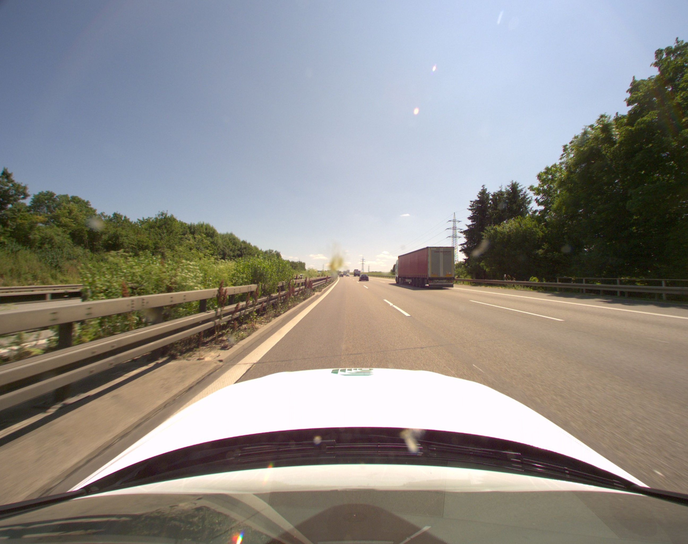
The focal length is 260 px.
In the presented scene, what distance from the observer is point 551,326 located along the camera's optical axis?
714cm

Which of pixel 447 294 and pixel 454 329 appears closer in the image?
pixel 454 329

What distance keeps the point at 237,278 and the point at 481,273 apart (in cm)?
3506

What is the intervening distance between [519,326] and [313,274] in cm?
2298

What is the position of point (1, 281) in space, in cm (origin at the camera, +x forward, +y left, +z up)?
(1883, 2537, -82)

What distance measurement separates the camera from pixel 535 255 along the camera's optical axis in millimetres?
25223

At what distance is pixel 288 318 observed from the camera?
29.7 feet

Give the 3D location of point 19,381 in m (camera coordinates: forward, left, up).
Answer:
(2.12, 2.72, -0.90)

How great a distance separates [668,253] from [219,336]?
2471 centimetres

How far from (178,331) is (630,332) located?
33.1ft

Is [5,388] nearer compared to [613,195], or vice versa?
[5,388]

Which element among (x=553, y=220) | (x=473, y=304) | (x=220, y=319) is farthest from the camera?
(x=553, y=220)

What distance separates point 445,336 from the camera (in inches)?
247

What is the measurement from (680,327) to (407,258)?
25.6 meters

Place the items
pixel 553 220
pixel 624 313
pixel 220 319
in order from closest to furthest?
pixel 220 319 < pixel 624 313 < pixel 553 220

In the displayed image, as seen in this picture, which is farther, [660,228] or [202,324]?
[660,228]

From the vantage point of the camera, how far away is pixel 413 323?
790 centimetres

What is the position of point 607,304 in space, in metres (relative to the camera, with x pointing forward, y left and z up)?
(11.92, -12.00, -1.56)

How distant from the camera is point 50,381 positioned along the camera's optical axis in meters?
2.34

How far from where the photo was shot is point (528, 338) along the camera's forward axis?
6021 mm

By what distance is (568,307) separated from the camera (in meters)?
11.0

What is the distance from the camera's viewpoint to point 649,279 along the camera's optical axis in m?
16.1

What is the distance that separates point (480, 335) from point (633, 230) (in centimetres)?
2049
